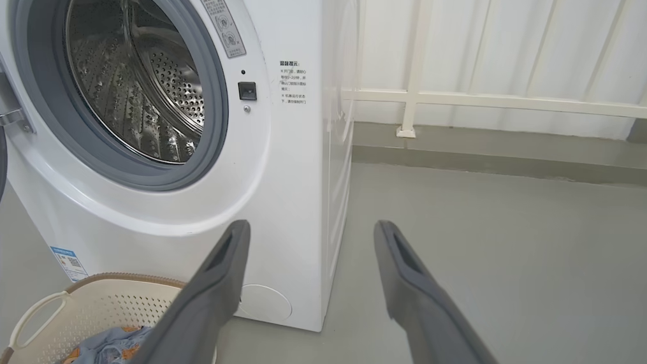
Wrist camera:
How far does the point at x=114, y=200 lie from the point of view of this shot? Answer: 491 millimetres
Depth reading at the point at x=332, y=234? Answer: 544 millimetres
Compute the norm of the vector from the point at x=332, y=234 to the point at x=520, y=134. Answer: 933 millimetres
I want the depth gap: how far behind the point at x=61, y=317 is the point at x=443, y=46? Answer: 527 millimetres
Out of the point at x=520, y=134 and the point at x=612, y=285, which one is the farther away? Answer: the point at x=520, y=134
